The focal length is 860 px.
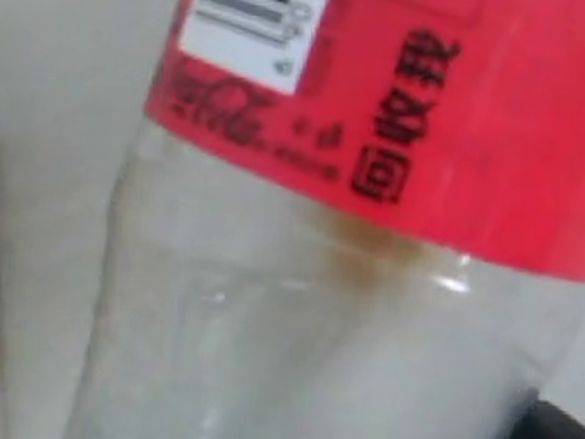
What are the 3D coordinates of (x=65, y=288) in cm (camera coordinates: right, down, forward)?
(-4.3, 1.3, 16.2)

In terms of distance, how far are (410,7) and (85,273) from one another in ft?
0.32

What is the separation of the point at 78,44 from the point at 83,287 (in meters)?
0.04

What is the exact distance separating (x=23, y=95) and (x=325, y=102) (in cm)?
9.4

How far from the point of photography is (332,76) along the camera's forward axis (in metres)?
0.08

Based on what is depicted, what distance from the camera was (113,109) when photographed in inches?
6.15

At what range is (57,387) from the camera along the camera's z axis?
0.16 meters

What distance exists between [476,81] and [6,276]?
112 mm

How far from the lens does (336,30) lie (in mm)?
83

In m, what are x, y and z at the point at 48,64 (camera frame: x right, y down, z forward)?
(-0.045, -0.029, 0.159)

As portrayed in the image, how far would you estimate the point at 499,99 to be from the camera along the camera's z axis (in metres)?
0.08

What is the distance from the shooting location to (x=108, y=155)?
0.516 feet

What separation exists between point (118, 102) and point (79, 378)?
5.3 centimetres

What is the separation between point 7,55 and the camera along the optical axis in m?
0.16

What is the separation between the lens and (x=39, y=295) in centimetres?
16.3

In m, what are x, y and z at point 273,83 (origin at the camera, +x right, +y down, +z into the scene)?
(-0.002, -0.013, 0.086)

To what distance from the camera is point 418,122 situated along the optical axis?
83 millimetres
